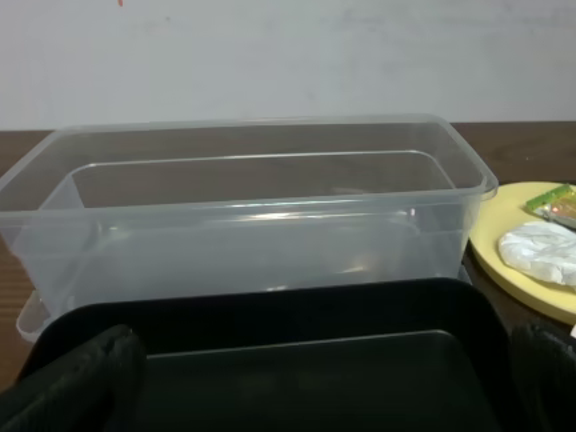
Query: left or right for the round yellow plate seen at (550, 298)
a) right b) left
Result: a
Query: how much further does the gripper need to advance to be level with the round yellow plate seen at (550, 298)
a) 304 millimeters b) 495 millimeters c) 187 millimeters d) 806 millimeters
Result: c
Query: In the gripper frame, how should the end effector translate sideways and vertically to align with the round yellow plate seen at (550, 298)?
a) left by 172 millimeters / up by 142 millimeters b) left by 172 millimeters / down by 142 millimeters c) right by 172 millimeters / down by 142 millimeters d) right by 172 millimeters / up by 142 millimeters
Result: c
